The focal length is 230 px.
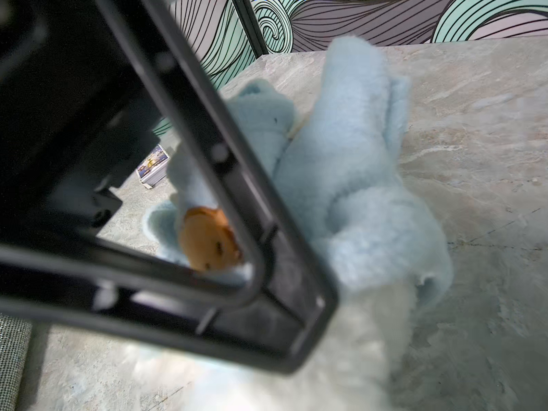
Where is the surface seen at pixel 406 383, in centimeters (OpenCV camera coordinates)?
(7.5, 9.5, 12.7)

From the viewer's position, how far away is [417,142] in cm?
22.6

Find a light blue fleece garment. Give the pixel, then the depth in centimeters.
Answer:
(355, 178), 6.5 centimeters

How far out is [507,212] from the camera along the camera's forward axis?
0.154 meters

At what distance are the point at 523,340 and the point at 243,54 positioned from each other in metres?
0.736

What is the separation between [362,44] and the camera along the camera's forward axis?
0.303ft

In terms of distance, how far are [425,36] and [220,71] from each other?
1.577 feet

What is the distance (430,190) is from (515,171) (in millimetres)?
61

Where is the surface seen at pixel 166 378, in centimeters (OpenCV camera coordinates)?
(-8.3, 12.7, 19.1)

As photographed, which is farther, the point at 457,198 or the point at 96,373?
the point at 96,373

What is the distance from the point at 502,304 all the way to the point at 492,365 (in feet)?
0.110

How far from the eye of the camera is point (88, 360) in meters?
0.237

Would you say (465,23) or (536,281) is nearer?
(536,281)

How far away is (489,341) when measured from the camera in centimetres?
12.1

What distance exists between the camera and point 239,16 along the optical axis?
603mm

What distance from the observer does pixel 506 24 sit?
0.938 feet

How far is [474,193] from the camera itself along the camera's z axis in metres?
0.172

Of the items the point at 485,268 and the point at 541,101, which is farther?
the point at 541,101
